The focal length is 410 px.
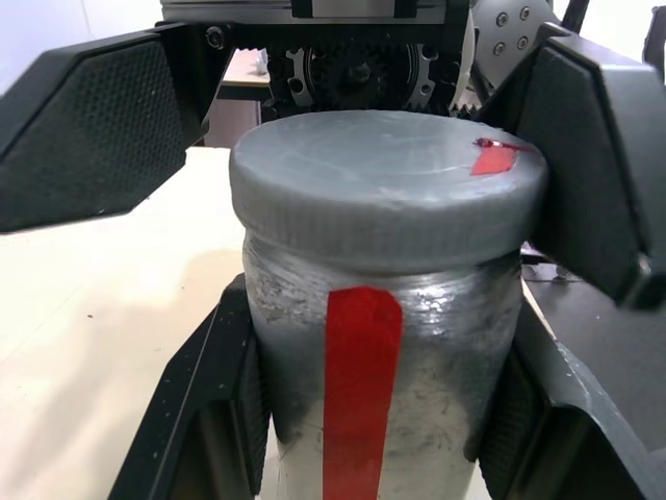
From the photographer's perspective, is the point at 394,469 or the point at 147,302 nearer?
the point at 394,469

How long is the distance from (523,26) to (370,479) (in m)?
0.190

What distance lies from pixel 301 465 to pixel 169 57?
81 mm

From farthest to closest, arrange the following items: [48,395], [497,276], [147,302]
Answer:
[147,302] → [48,395] → [497,276]

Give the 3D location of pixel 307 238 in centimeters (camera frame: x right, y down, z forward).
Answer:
(-0.3, -0.2, 5.4)

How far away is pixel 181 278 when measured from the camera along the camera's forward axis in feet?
1.169

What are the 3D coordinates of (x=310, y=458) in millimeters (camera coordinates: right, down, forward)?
(-4, 35, 70)

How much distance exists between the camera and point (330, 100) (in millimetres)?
111

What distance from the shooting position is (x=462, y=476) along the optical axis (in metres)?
0.074

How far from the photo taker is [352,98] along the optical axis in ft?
0.360

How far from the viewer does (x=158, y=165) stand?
0.076 metres

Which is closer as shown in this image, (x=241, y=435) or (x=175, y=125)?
(x=241, y=435)

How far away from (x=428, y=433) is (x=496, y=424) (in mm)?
13

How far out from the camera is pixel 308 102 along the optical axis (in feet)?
0.365

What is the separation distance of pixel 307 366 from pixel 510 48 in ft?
0.581

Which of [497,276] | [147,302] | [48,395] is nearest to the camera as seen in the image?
[497,276]

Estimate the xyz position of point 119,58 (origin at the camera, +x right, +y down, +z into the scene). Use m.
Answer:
(-0.034, -0.031, 0.065)

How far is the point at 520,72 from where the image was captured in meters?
0.070

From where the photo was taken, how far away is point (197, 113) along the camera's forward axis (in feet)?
0.310

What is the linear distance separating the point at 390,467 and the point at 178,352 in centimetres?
3.9

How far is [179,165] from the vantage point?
0.279 ft

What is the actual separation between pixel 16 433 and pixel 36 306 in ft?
0.406

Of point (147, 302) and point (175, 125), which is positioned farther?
point (147, 302)
